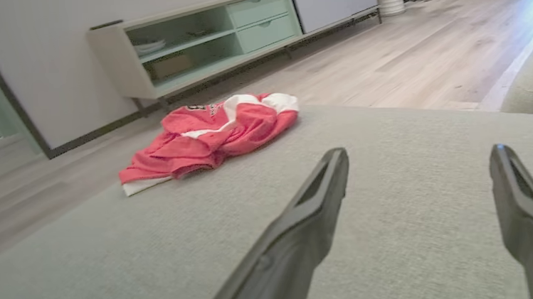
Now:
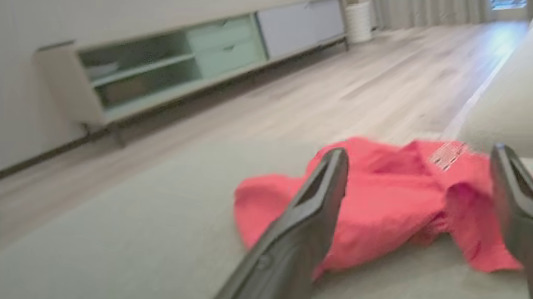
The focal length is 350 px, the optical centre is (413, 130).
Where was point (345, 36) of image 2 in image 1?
[378, 8]
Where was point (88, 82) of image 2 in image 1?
[138, 59]
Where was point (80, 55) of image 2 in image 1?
[129, 32]
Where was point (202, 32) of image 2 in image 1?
[240, 7]
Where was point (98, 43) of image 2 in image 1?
[145, 20]
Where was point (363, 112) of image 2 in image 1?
[399, 83]
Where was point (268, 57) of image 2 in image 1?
[303, 32]
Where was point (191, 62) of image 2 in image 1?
[232, 37]
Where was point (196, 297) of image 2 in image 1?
hidden
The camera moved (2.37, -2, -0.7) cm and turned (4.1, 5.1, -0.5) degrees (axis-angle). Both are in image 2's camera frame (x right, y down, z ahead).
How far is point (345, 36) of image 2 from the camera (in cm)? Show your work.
Same point in image 1: (378, 8)
Lens distortion: small
Corrected for the turn = (378, 8) rotated by (-4.1, -5.1, 0.5) degrees = (348, 34)
Parallax in x = 348 - 345 = 3 px, too small to triangulate
Estimated depth ≈ 316.2 cm
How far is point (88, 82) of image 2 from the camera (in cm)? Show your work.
Same point in image 1: (138, 59)
Lens distortion: too large to triangulate
Estimated depth ≈ 151.2 cm
